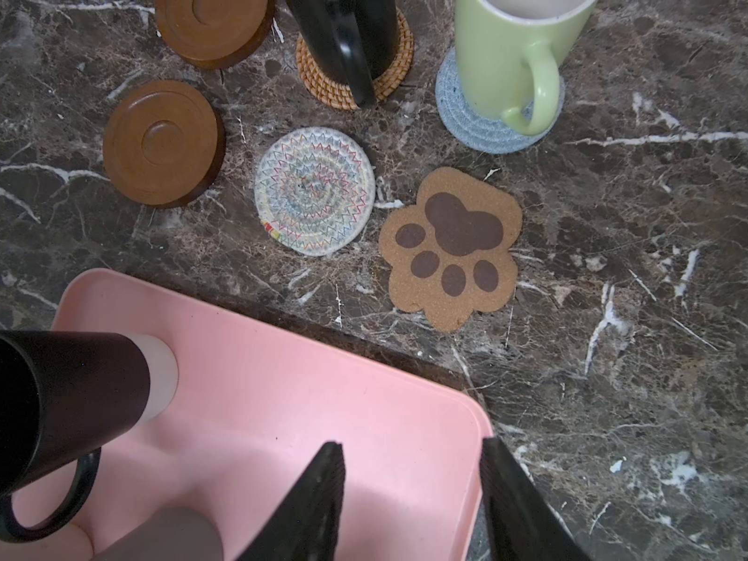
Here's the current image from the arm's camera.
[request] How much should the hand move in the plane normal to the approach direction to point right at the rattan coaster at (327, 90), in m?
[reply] 0.073 m to the left / 0.102 m up
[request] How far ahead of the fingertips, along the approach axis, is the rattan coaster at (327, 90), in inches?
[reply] 10.2 in
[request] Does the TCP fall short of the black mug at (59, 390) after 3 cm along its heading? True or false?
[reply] True
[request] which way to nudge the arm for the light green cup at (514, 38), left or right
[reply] Right
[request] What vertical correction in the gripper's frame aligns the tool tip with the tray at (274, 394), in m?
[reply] 0.111 m down
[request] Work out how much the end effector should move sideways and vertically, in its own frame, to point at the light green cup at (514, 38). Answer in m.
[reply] 0.058 m to the right / 0.120 m up
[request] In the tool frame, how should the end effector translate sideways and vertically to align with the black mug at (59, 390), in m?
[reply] 0.198 m to the left / 0.045 m down
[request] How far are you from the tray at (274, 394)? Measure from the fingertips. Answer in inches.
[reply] 8.1 in
